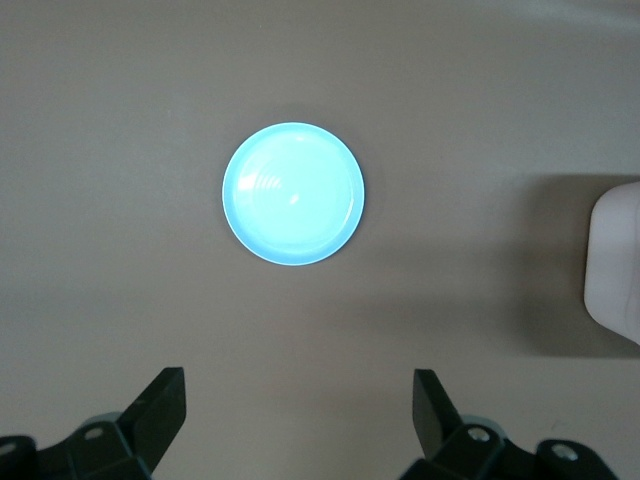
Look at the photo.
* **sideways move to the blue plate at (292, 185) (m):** 0.031 left
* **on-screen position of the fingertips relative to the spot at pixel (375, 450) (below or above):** above
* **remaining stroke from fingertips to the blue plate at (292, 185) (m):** 0.361
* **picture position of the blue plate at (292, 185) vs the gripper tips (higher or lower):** higher
